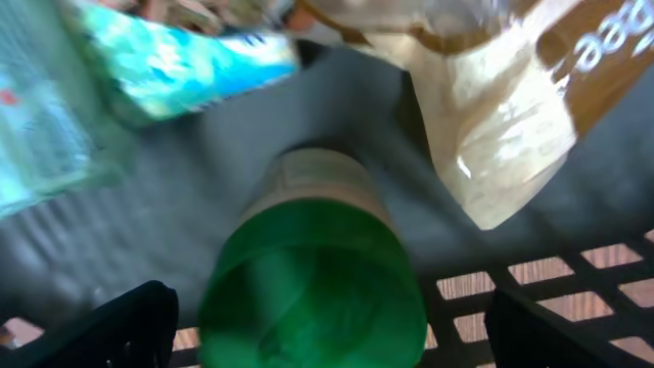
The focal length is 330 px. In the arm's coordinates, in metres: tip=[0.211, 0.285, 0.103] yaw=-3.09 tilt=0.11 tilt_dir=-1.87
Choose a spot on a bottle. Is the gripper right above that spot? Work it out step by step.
Bottle: pixel (312, 297)
Where the gripper would land: (325, 302)
Error right in the image: about -0.003 m
Error up in the image: about 0.011 m
Image right, in the arm's axes = (cos(yaw), sin(yaw)) = (cos(-3.09), sin(-3.09)) = (-0.999, -0.052)
Image up, in the arm's axes = (-sin(yaw), cos(yaw)) = (0.052, -0.999)
Move = error right * image right + error up * image up = -0.003 * (-0.999, -0.052) + 0.011 * (0.052, -0.999) = (0.004, -0.011) m
Target = tip + move = (0.211, 0.285) + (0.004, -0.011) = (0.215, 0.274) m
Length of the move = sqrt(0.004^2 + (-0.011)^2) = 0.012 m
Lined up (within 0.02 m)? 0.012 < 0.02, so yes
